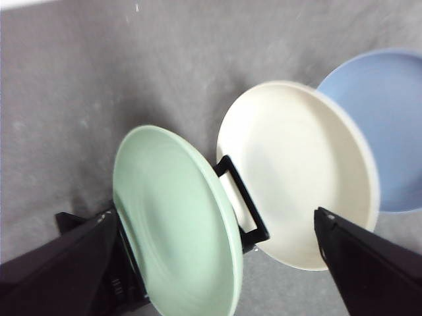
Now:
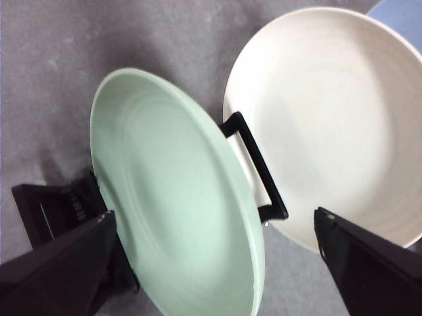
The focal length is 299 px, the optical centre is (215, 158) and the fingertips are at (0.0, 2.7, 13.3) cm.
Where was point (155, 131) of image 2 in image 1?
[165, 169]
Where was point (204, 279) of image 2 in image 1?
[200, 287]
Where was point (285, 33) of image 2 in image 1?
[260, 98]
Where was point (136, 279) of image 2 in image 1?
[146, 296]
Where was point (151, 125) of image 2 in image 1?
[162, 165]
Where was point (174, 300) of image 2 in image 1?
[177, 311]
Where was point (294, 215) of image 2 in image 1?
[277, 238]
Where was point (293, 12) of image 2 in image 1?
[262, 84]
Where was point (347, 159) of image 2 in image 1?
[311, 190]
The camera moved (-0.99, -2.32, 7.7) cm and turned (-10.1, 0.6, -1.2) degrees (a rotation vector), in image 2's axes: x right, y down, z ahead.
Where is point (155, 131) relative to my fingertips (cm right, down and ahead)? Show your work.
Match in image 1: (165, 169)
Lens distortion: small
Without the rotation = (165, 169) rotated by (10.1, -0.6, 1.2) degrees = (162, 115)
Disparity in y = 115 - 131 = -16 px
Pixels from centre = 115 - 158 = -43 px
Depth = (focal length * move down - pixels from centre * move ahead) / disparity = (299 * (-2.32) - (-43) * 7.7) / (-16) = (-693.68 - (-331.1)) / (-16) = -362.58 / (-16) = 22.7 cm
Right of the camera = (x - centre x) * depth / focal length = (155 - 215) * 22.7 / 299 = -4.6 cm
Down from the camera = (y - centre y) * depth / focal length = (131 - 158) * 22.7 / 299 = -2.0 cm
From the fingertips = (right, down, depth) - fingertips = (-4.6, -2.0, 22.7) - (0.0, 2.7, 13.3) = (-4.6, -4.7, 9.4) cm
Is that point where the fingertips would close? no
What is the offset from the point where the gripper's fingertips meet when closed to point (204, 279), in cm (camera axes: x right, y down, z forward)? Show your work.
Match in image 1: (200, 287)
Lens distortion: small
Without the rotation = (200, 287) rotated by (10.1, -0.6, 1.2) degrees = (196, 228)
Disparity in y = 228 - 279 = -51 px
Pixels from centre = 228 - 158 = 70 px
Depth = (focal length * move down - pixels from centre * move ahead) / disparity = (299 * (-2.32) - 70 * 7.7) / (-51) = (-693.68 - 539) / (-51) = -1232.68 / (-51) = 24.2 cm
Right of the camera = (x - centre x) * depth / focal length = (204 - 215) * 24.2 / 299 = -0.9 cm
Down from the camera = (y - centre y) * depth / focal length = (279 - 158) * 24.2 / 299 = 9.8 cm
From the fingertips = (right, down, depth) - fingertips = (-0.9, 9.8, 24.2) - (0.0, 2.7, 13.3) = (-0.9, 7.1, 10.9) cm
Is that point where the fingertips would close? no
